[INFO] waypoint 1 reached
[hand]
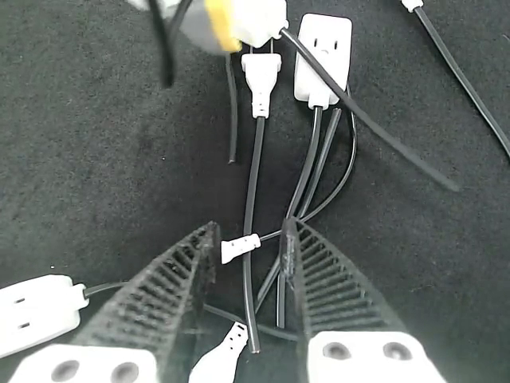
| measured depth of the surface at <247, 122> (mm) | 217 |
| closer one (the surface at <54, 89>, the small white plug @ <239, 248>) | small white plug @ <239, 248> |
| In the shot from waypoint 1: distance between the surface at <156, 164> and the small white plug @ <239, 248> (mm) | 70 |
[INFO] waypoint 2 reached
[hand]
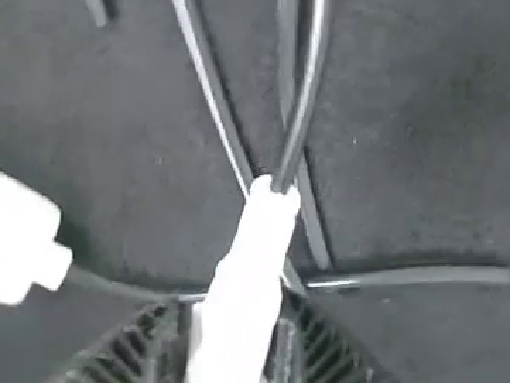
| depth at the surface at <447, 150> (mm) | 174 |
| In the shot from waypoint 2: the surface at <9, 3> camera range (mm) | 168 |
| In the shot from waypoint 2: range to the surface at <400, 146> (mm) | 175 |
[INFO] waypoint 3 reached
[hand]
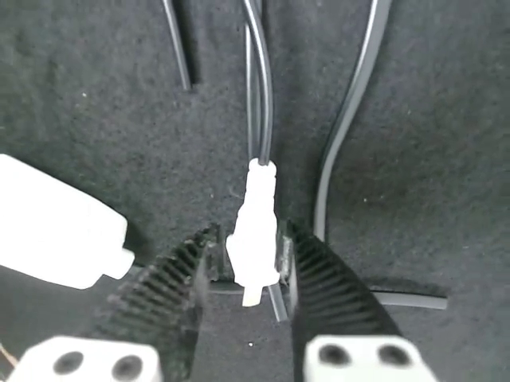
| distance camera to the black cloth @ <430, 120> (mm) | 113 |
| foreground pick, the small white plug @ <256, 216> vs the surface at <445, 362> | small white plug @ <256, 216> |
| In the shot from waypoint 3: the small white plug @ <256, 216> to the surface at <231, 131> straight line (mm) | 29 |
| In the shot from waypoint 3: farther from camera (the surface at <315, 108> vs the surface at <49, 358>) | surface at <315, 108> |
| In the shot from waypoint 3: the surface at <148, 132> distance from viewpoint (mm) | 118 |
